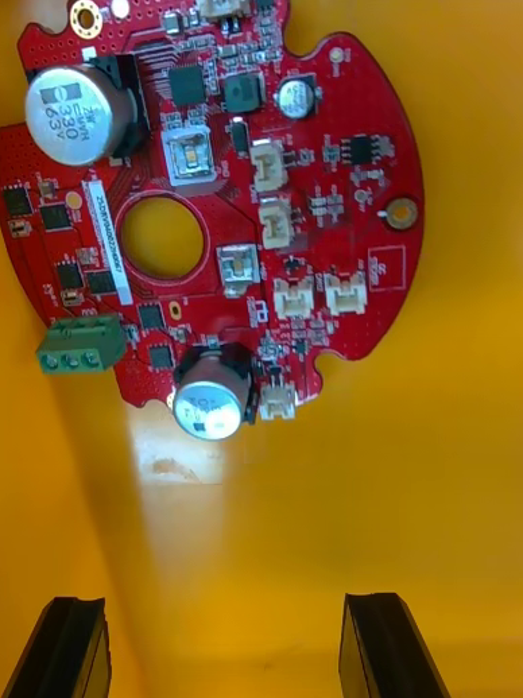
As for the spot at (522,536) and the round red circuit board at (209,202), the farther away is the spot at (522,536).
